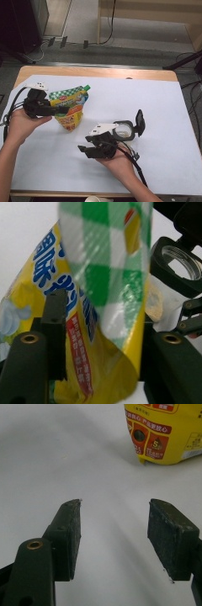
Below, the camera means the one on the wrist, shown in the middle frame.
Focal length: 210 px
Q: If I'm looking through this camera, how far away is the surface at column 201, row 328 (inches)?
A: 8.4 in
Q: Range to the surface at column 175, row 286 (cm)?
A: 25.9 cm
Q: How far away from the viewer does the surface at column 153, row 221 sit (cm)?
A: 49.3 cm
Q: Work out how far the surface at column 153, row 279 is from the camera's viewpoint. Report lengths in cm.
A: 26.7 cm
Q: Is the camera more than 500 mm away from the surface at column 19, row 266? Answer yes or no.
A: No
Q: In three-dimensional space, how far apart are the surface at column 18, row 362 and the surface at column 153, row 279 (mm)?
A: 230 mm
